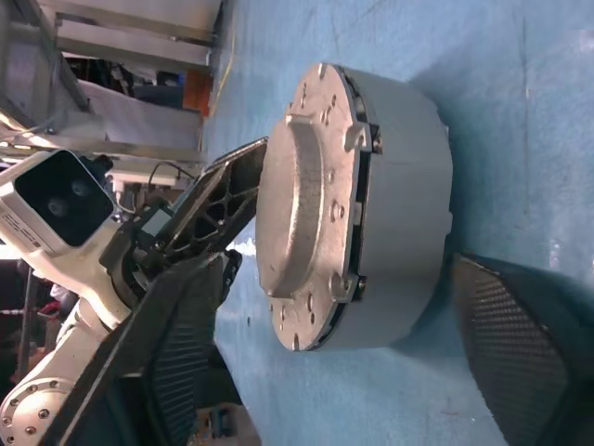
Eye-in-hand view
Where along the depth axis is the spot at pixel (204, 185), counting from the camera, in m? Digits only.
0.163
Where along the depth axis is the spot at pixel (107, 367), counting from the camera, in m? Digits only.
0.060
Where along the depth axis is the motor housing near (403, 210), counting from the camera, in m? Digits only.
0.092
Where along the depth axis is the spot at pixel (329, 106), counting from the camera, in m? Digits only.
0.100
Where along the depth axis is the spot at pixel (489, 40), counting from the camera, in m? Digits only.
0.101
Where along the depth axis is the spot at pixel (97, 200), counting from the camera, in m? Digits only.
0.176
